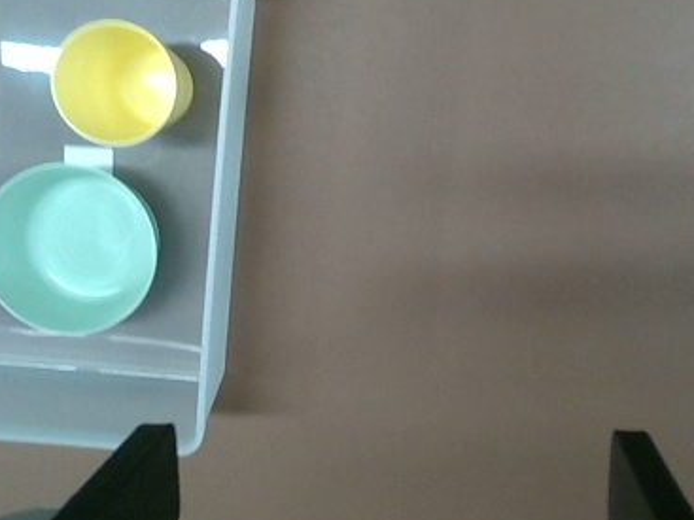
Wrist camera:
**How far are the fingers' ends from the yellow cup?
(A) 307 millimetres (B) 440 millimetres**
B

